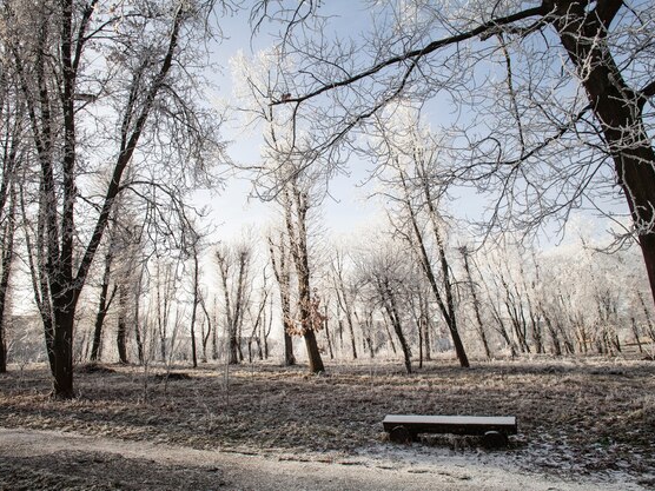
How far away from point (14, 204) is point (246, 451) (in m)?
5.39

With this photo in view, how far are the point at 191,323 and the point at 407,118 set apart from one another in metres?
19.8

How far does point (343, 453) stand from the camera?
5.12 metres

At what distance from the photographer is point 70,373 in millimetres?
8986

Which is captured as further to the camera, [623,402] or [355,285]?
[355,285]

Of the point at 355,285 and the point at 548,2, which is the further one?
the point at 355,285

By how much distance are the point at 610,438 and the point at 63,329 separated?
10023 millimetres

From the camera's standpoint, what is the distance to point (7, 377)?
45.1ft

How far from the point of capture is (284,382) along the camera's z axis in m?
12.1

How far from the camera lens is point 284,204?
13641mm

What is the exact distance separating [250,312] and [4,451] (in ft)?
103

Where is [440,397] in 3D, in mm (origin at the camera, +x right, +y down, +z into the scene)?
(2407, 3249, 8632)

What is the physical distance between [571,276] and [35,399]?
3957 centimetres

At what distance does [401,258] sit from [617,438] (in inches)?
467

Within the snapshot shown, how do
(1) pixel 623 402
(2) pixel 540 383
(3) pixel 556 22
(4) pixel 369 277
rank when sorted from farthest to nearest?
1. (4) pixel 369 277
2. (2) pixel 540 383
3. (1) pixel 623 402
4. (3) pixel 556 22

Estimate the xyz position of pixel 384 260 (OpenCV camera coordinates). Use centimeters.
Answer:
(215, 58, 1514)

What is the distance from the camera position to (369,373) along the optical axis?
13.9 m

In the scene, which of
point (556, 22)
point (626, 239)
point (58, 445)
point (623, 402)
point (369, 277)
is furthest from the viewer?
point (369, 277)

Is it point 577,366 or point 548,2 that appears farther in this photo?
point 577,366

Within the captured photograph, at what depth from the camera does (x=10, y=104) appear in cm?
478

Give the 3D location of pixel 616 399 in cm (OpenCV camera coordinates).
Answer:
(518, 276, 722)

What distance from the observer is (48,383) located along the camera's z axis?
37.8ft

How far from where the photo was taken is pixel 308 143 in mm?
4414
